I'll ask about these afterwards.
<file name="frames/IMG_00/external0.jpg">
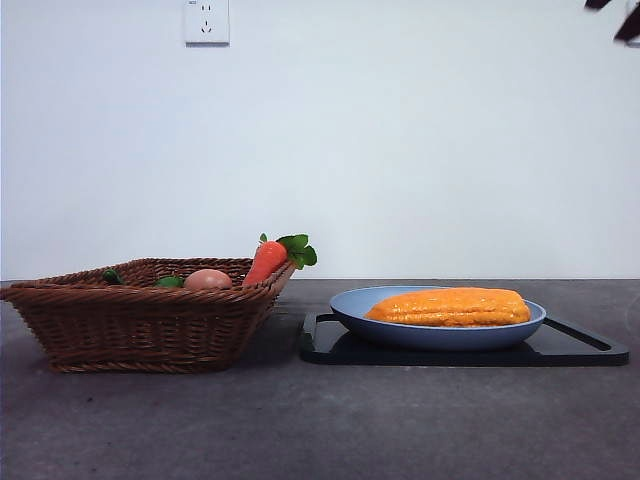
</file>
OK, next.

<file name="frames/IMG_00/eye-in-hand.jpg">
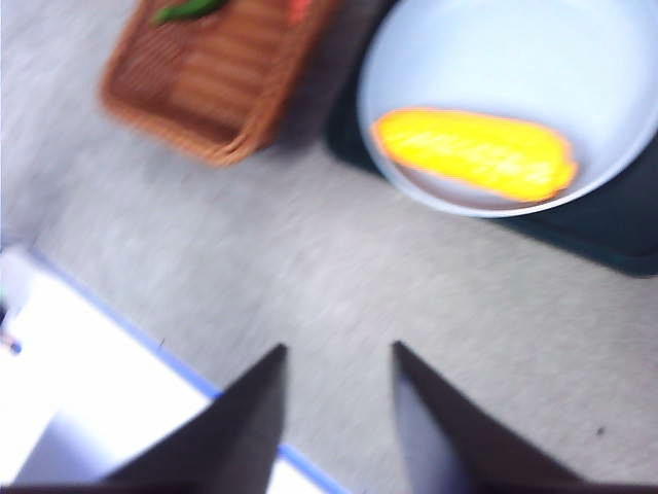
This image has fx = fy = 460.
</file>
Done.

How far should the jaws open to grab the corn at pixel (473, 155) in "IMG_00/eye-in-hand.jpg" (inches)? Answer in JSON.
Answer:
{"value_in": 1.8}
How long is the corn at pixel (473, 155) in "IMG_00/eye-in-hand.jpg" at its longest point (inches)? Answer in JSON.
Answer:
{"value_in": 5.5}
